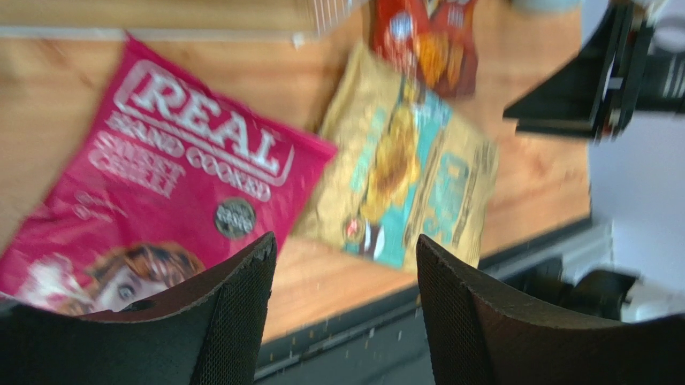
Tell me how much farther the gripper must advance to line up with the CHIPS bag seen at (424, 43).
29.9 centimetres ahead.
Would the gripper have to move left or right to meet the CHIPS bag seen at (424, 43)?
It's right for the CHIPS bag seen at (424, 43).
